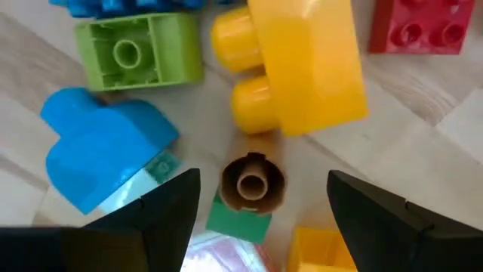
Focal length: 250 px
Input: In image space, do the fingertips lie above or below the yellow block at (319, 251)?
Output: Above.
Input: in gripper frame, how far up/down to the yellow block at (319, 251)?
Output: Down: 5.8 centimeters.
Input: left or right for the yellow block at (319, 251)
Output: Right.
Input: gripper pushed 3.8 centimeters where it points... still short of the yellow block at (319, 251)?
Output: No.
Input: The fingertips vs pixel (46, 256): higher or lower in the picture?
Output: Higher.
